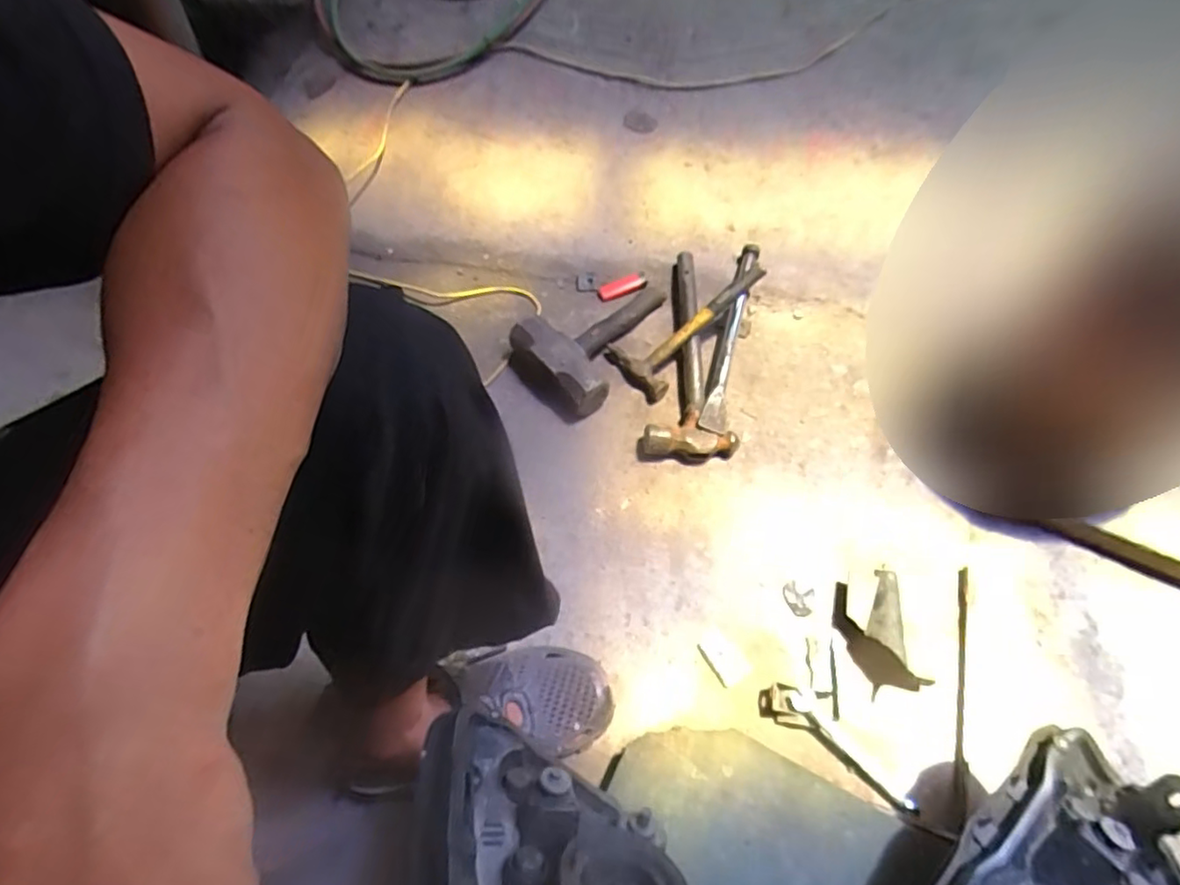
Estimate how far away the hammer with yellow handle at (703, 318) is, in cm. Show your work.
Edges: (609, 360), (765, 273)
Real size across the line of sight ≈ 25.7 cm
Size in the image = sqrt((765 - 609)^2 + (360 - 273)^2) = 179 px
Focal length ≈ 600 px
Distance from the camera = focal length * real size / size in the image = 600 * 25.7 / 179 = 86.1 cm
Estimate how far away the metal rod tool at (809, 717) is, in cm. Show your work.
Edges: (759, 696), (919, 812)
Real size across the line of sight ≈ 20.3 cm
Size in the image = sqrt((919 - 759)^2 + (812 - 696)^2) = 198 px
Distance from the camera = focal length * real size / size in the image = 600 * 20.3 / 198 = 61.5 cm
